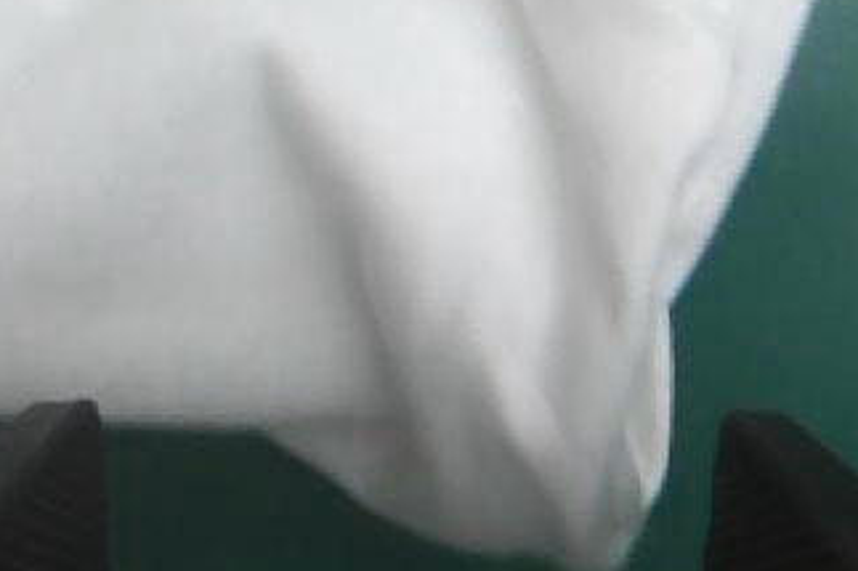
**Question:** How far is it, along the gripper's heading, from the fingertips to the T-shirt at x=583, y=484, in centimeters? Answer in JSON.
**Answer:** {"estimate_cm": 1.9}

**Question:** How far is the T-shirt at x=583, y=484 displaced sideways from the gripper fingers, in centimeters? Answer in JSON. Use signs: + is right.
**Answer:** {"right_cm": 1.9}

